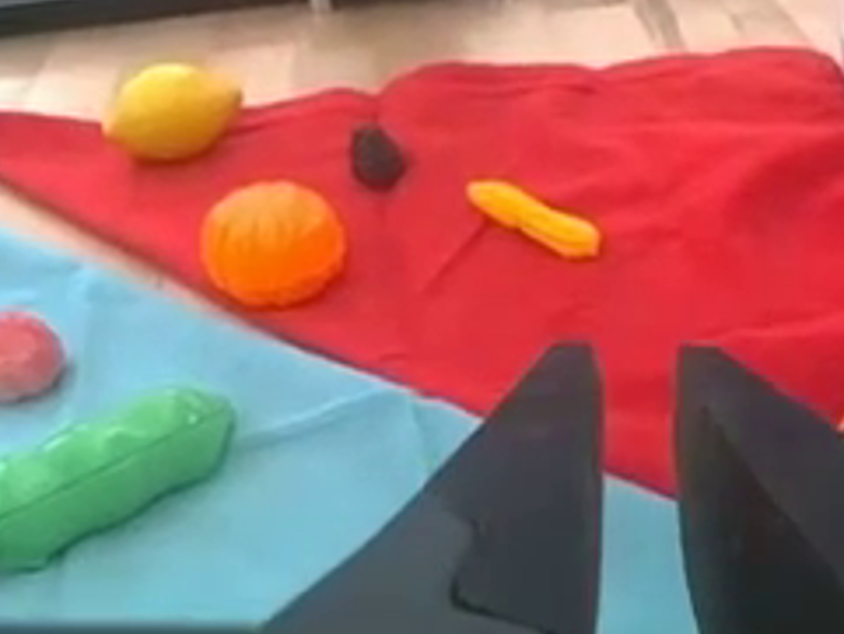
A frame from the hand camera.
To reach the lemon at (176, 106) in this image, which way should the green pod go vertically?
up
Is the lemon less than 10cm in width?
yes
Does sliding the green pod across to the lemon bring it closer to the camera or take it farther from the camera?
farther
